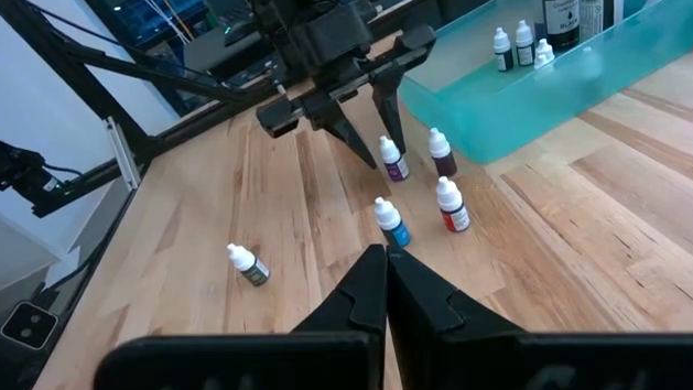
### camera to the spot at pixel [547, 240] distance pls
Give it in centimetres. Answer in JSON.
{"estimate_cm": 24.0}

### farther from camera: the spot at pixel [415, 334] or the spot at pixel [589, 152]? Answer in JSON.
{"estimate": "spot at pixel [589, 152]"}

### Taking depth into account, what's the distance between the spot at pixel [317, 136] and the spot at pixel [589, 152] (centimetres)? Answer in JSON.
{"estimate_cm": 32.9}

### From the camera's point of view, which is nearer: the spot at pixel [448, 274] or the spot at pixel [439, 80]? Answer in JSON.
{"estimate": "spot at pixel [448, 274]"}

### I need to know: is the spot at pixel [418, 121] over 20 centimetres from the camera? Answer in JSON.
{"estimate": true}

